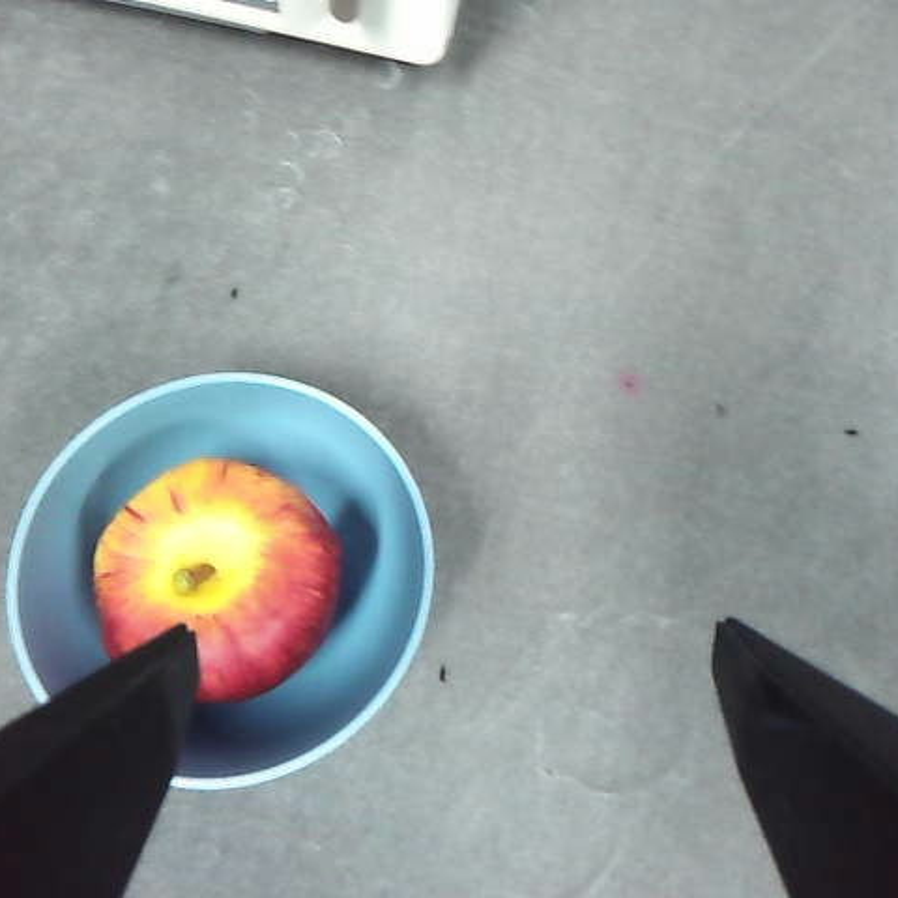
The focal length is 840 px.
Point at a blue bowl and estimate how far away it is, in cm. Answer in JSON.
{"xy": [279, 425], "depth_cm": 28.6}
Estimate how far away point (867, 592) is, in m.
0.321
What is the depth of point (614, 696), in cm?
30.1
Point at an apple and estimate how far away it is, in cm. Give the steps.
Position in the image: (221, 550)
Edges: (108, 524), (327, 631)
Size in the image = √((327 − 108)² + (631 − 524)²) = 244 px
Actual size ≈ 6.9 cm
Depth = focal length × actual size ÷ size in the image = 840 × 6.9 ÷ 244 = 23.8 cm
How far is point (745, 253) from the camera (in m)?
0.357
